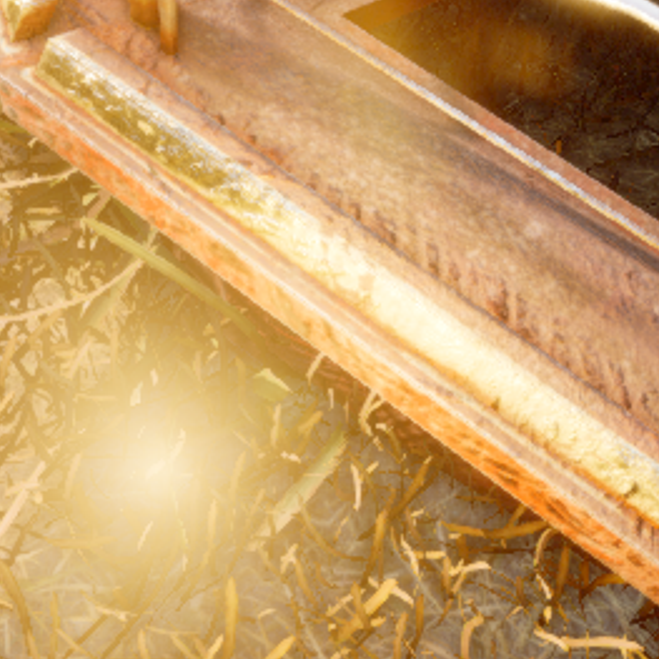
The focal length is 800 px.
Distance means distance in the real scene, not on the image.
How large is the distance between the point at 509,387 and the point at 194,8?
3.64 feet

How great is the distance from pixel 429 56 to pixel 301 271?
2.73m

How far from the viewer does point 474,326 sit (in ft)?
4.62

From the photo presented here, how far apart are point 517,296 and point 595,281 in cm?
18

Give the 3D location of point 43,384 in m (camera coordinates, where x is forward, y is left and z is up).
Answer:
(2.80, 0.93, -0.16)

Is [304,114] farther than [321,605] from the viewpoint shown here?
No

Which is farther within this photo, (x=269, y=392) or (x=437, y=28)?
(x=437, y=28)

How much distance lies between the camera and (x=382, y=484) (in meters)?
2.75

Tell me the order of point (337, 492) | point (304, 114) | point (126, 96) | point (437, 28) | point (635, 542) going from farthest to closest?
point (437, 28) > point (337, 492) > point (304, 114) > point (126, 96) > point (635, 542)

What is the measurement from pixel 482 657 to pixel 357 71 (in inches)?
66.1

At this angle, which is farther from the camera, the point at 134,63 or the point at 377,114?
the point at 377,114

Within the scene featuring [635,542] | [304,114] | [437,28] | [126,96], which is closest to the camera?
[635,542]

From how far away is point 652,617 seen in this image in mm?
2275

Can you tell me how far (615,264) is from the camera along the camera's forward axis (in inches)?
63.2

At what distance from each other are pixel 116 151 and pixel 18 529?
1.64 m

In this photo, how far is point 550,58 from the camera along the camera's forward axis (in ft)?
13.8

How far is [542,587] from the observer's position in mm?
2455

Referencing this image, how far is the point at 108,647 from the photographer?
242 cm

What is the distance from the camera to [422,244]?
157 cm

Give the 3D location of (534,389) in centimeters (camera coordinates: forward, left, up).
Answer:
(137, -36, -10)

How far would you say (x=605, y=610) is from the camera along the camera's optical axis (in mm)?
2460

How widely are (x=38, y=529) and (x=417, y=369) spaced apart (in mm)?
1793

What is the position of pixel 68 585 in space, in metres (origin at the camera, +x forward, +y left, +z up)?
(2.65, 0.77, -0.75)
